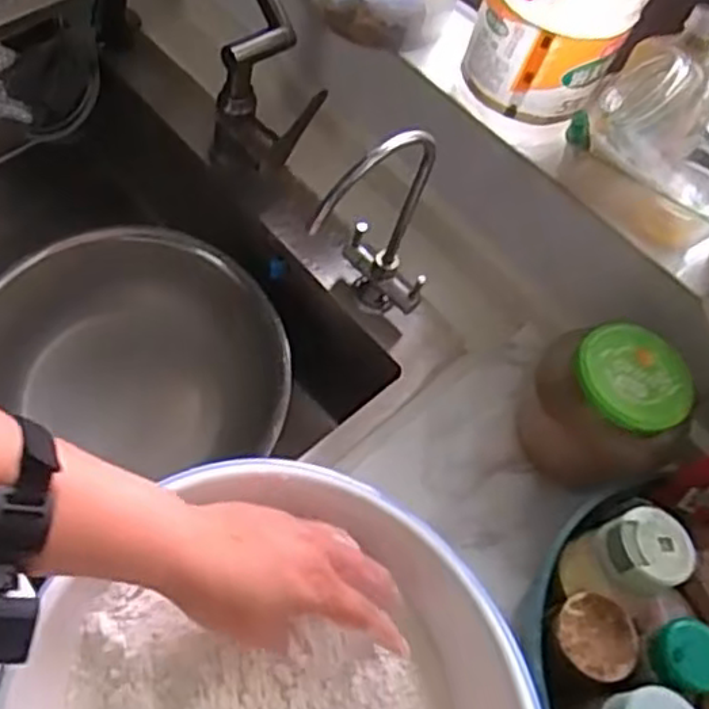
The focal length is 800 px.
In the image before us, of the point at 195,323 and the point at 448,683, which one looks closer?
the point at 448,683

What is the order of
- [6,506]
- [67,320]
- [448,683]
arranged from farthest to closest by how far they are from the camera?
[67,320], [448,683], [6,506]

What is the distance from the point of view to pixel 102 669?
1.844ft

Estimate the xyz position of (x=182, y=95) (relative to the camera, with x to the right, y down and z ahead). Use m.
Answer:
(-0.198, -0.298, 0.869)

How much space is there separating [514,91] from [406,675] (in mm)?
435

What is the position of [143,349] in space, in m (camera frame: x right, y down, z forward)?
(-0.233, -0.009, 0.870)

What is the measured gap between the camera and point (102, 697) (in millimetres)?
559

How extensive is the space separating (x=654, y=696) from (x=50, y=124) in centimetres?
74.9

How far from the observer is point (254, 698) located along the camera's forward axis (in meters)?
0.579

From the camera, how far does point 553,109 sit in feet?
2.147

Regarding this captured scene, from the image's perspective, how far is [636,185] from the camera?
0.644 meters

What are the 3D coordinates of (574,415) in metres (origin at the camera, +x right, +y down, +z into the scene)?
(0.172, 0.041, 0.702)

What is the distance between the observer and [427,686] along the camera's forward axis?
24.38 inches

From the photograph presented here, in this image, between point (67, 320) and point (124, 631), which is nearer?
point (124, 631)

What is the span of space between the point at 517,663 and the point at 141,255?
20.50 inches

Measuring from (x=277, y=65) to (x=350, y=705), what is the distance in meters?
0.580

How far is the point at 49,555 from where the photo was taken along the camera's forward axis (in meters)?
0.433

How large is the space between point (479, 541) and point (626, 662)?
0.148m

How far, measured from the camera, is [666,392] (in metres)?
0.641

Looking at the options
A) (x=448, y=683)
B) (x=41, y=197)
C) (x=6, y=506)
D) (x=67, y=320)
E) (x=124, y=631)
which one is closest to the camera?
(x=6, y=506)

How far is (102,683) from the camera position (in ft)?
1.837

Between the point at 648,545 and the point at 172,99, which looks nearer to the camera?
the point at 648,545

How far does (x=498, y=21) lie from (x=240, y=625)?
46.1 cm
